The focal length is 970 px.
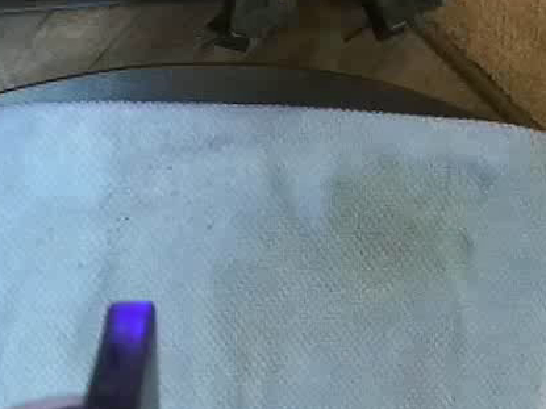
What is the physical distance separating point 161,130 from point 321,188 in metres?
0.115

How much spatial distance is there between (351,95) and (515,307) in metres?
0.191

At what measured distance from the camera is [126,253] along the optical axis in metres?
0.641

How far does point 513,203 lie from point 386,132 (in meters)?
0.105

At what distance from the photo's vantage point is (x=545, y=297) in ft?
2.270

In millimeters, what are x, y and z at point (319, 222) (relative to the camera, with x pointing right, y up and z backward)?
(31, -13, -661)

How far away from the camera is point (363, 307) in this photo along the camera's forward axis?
0.665m

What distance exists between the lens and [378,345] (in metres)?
0.667

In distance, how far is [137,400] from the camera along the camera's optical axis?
0.412 ft

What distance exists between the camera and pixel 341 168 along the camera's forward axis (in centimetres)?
66.1

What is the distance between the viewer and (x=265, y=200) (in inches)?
25.75

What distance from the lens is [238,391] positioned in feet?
2.142

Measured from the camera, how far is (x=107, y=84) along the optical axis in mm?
642

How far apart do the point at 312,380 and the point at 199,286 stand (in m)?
0.104

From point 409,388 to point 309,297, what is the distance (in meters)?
0.097

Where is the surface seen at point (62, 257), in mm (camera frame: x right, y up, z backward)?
(-140, -35, -634)

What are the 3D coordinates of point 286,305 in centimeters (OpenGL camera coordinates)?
(0.9, -7.0, -65.6)

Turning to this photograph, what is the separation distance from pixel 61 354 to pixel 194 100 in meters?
0.191
